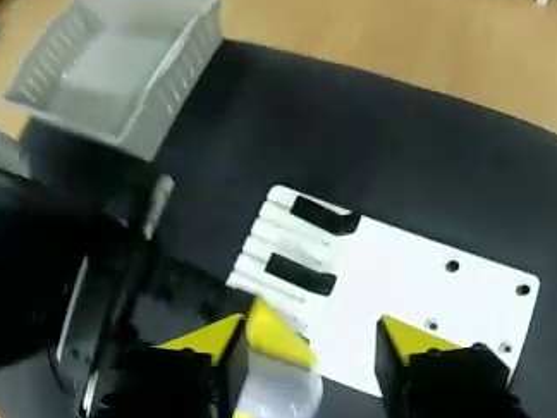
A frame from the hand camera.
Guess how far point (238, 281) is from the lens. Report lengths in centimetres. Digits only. 36.0
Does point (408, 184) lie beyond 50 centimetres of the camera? no
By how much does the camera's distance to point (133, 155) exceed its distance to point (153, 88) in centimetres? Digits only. 6.3
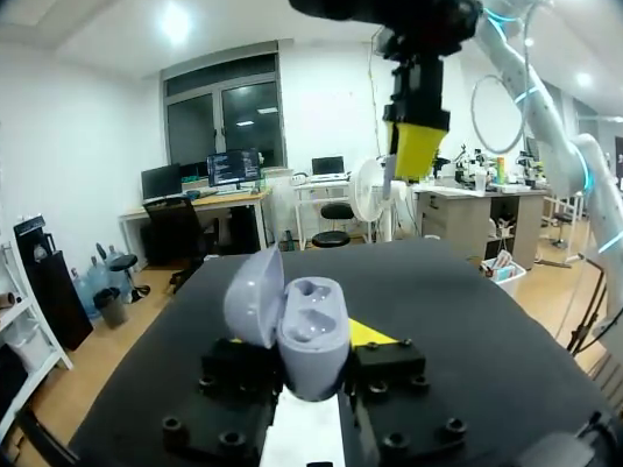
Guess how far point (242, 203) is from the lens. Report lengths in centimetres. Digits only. 202.7
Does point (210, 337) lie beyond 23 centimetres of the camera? yes
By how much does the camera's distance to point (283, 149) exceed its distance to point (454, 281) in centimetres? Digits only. 232.4
